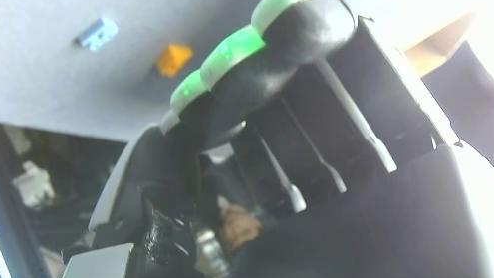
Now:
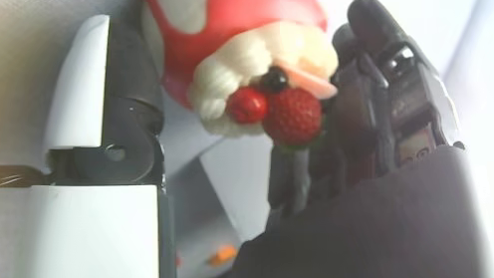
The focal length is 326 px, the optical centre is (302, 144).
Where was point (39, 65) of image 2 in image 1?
out of view
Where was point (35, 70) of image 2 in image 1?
out of view
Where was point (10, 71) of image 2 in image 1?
out of view
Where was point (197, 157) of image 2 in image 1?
out of view
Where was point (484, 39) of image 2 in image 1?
out of view
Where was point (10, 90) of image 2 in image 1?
out of view
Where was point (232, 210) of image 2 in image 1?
out of view
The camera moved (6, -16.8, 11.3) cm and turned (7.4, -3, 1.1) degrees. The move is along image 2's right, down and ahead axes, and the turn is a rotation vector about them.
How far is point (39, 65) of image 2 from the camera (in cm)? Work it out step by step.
Same point in image 1: out of view, so can't triangulate
Depth ≈ 11.5 cm
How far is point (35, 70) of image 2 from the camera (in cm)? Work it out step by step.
Same point in image 1: out of view, so can't triangulate
Depth ≈ 11.6 cm
